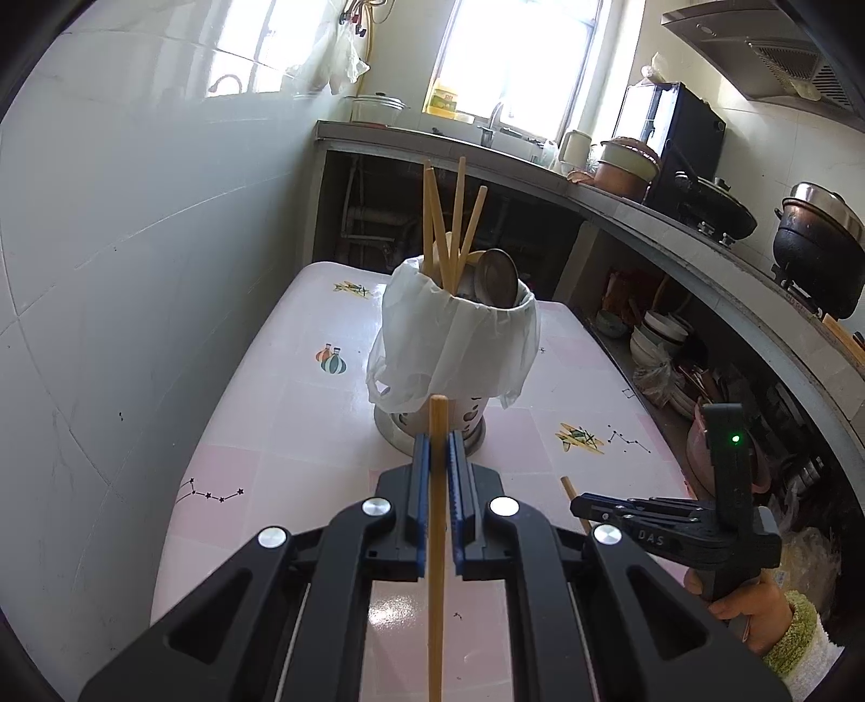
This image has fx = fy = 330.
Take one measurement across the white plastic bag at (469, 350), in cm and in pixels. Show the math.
True span: about 12.1 cm
Edge pixels: (380, 329), (530, 365)
Apparent span = sqrt((530 - 380)^2 + (365 - 329)^2) = 154 px
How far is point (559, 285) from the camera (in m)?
1.16
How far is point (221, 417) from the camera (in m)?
0.28
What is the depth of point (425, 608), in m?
0.20
